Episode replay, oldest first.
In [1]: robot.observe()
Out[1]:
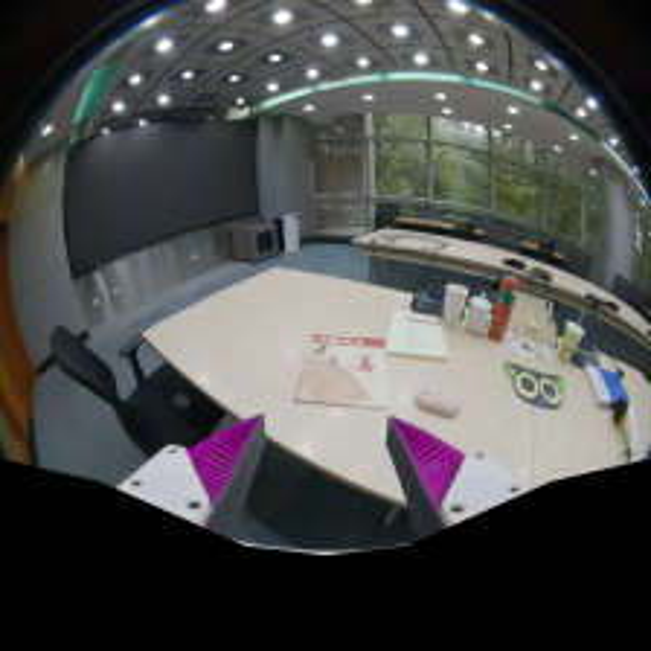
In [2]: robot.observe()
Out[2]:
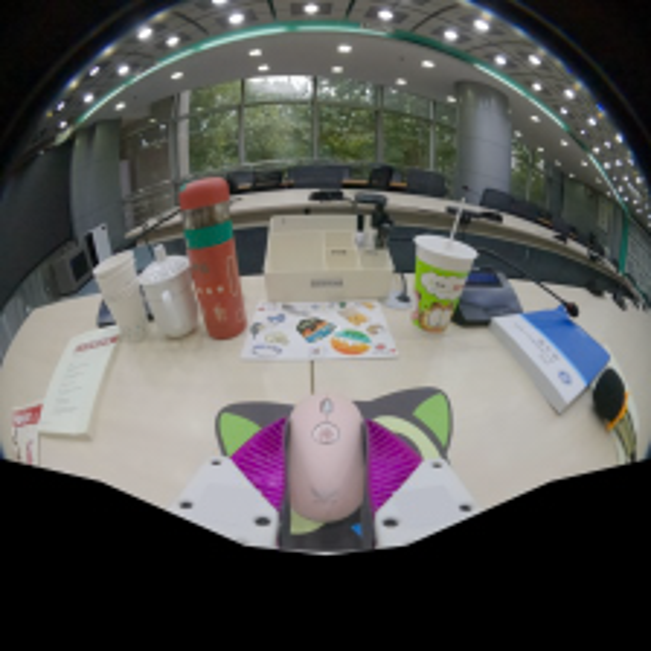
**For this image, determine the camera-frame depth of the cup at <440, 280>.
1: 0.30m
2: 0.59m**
1

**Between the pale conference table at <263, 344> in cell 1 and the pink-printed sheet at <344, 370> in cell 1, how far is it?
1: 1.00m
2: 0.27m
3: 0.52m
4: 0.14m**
2

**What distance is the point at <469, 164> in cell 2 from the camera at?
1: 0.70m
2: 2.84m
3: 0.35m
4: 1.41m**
2

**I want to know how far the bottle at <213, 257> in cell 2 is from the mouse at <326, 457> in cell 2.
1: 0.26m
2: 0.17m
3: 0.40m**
1

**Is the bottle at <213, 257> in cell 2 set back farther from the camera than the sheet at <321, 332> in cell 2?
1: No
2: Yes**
1

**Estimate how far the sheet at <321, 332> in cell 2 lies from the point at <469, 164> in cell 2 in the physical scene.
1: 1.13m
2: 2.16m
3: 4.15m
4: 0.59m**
3

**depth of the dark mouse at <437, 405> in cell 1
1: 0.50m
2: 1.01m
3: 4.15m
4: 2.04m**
1

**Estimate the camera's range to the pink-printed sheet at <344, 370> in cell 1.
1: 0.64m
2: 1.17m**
1

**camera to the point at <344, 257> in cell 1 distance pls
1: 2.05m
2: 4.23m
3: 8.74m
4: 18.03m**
2

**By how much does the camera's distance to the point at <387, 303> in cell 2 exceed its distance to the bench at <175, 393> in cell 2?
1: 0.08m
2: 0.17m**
2

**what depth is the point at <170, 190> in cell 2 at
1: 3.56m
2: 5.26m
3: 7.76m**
1

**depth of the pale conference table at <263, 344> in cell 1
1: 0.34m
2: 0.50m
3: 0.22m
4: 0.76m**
4

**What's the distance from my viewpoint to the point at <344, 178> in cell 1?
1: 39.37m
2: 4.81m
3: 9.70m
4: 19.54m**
2

